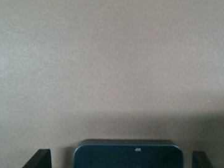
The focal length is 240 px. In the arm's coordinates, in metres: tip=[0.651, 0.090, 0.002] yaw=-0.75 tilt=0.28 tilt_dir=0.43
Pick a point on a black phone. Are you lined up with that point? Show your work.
Black phone: at (128, 167)
Where the gripper would land: (123, 157)
Offset right in the image: about 0.002 m
Offset up in the image: about -0.006 m
Image right, in the arm's axes = (cos(yaw), sin(yaw)) = (cos(-0.75), sin(-0.75)) = (0.732, -0.682)
Image up, in the arm's axes = (-sin(yaw), cos(yaw)) = (0.682, 0.732)
Move = offset right * image right + offset up * image up = 0.002 * (0.732, -0.682) + (-0.006) * (0.682, 0.732) = (-0.003, -0.006) m
New position = tip + move = (0.651, 0.090) + (-0.003, -0.006) = (0.648, 0.084) m
Length of the move = sqrt((-0.003)^2 + (-0.006)^2) = 0.007 m
Lined up (within 0.02 m)? 0.007 < 0.02, so yes
